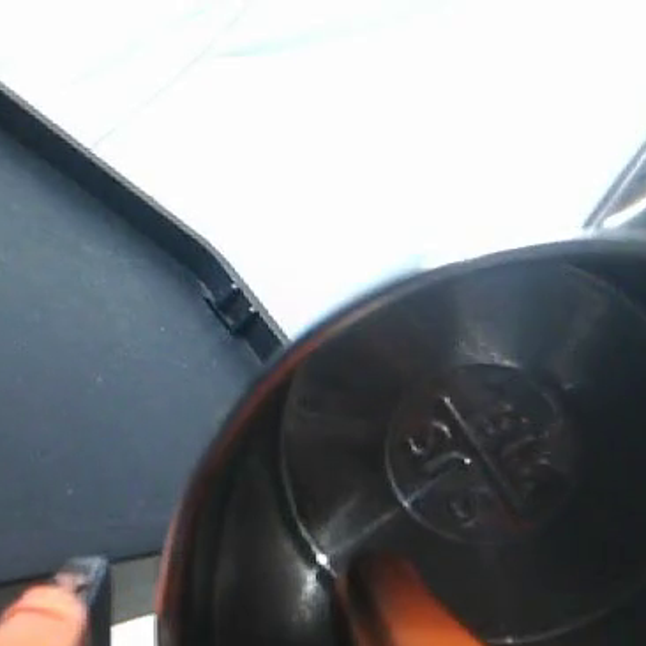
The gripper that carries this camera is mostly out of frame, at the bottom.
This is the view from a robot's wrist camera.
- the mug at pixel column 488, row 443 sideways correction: Right by 0.038m
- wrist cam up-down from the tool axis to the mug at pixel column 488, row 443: Up by 0.019m
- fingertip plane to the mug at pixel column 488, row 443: 0.017m
